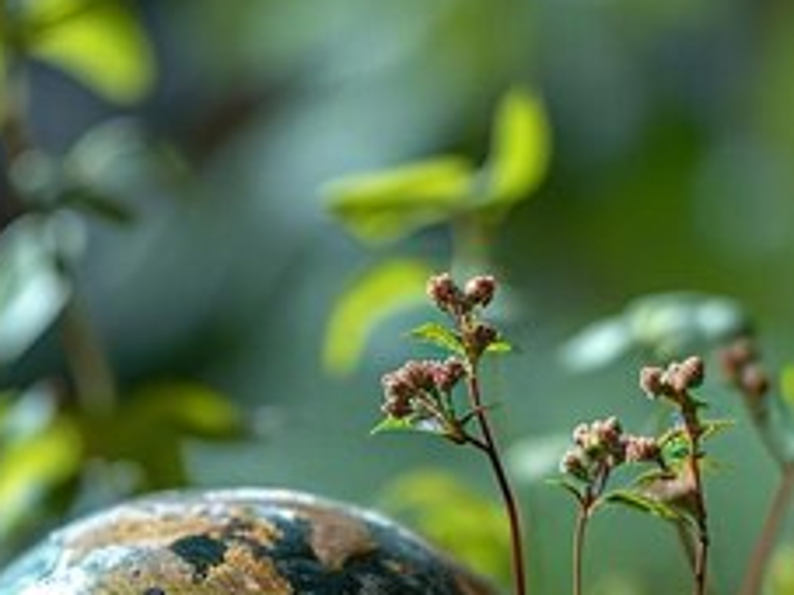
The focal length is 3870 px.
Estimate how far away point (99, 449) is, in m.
0.529
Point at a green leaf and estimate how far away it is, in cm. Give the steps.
Location: (655, 330)
Opposite edges: (561, 351), (746, 313)
Size in pixels = √((746 - 561)² + (351 - 313)²) = 189 px
Physical size ≈ 2.3 cm
Depth = focal length × physical size / size in pixels = 3870 × 2.3 / 189 = 47.1 cm
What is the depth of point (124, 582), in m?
0.428
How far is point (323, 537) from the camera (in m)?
0.432
